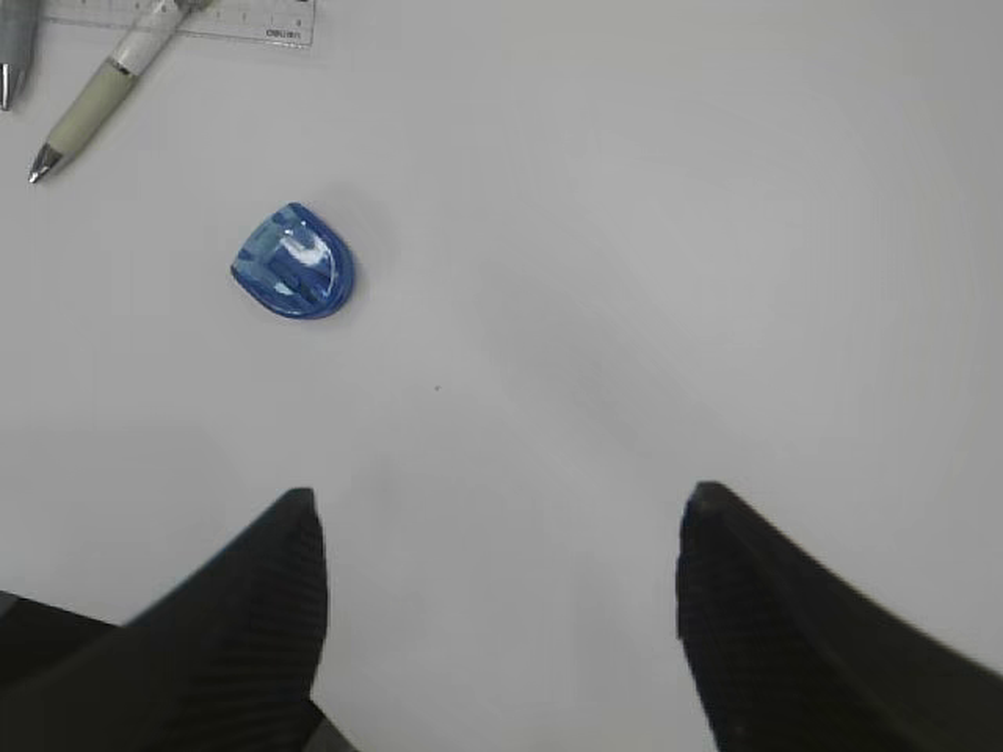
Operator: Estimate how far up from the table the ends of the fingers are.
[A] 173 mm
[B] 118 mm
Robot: A
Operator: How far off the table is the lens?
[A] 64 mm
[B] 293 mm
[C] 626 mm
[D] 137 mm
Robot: B
